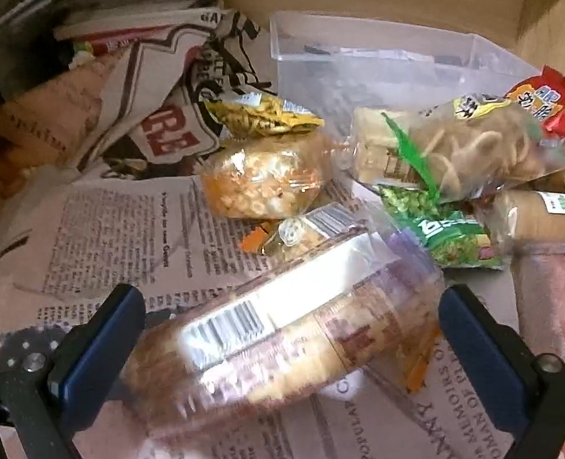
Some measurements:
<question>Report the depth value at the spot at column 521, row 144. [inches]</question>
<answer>Approximately 5.8 in</answer>
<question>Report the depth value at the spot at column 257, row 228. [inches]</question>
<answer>Approximately 6.9 in</answer>
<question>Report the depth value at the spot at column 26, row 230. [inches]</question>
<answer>Approximately 6.8 in</answer>
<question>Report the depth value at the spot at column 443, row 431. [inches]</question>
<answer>Approximately 4.6 in</answer>
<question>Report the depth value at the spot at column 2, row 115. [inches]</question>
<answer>Approximately 9.1 in</answer>
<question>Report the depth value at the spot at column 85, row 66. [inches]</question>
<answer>Approximately 9.9 in</answer>
